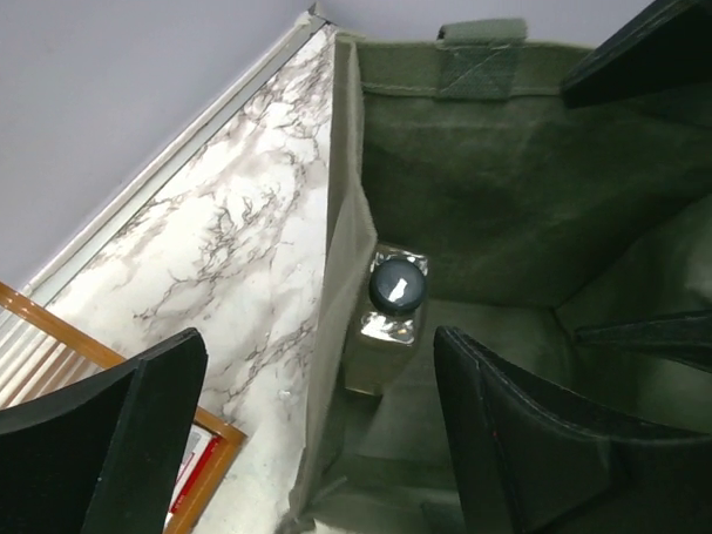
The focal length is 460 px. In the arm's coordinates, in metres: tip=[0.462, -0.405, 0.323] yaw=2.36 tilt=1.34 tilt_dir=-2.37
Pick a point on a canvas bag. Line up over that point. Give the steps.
Canvas bag: pixel (560, 221)
Where the gripper would land: (318, 350)
Gap right in the image ≈ 0.177 m
Gap up in the image ≈ 0.135 m
Image right, in the arm's axes = (cos(yaw), sin(yaw)) = (cos(2.36), sin(2.36)) = (-0.710, 0.704)
Image up, in the arm's axes = (-sin(yaw), cos(yaw)) = (-0.704, -0.710)
Move = gap right × image right + gap up × image up = 0.177 × (-0.710, 0.704) + 0.135 × (-0.704, -0.710) = (-0.221, 0.029) m
Goal = tip + move = (0.462, -0.405) + (-0.221, 0.029) = (0.241, -0.376) m
Length of the move = √((-0.221)² + 0.029²) = 0.223 m
Lined up before the move (within 0.02 m)? 0.223 ≥ 0.02, so no
